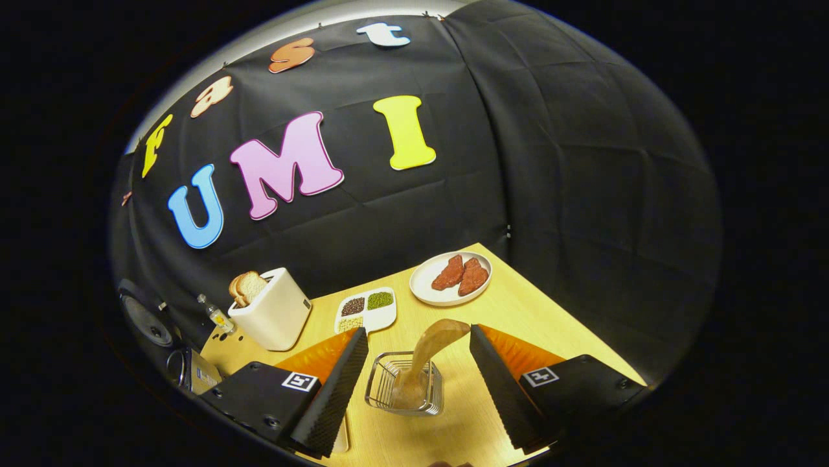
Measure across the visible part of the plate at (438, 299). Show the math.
Physical size ≈ 20.0 cm
Edge pixels: (410, 287), (492, 270)
Size in pixels = √((492 - 410)² + (287 - 270)²) = 84 px
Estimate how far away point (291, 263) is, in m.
0.625
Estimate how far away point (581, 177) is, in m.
0.484
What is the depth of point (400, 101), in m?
0.574
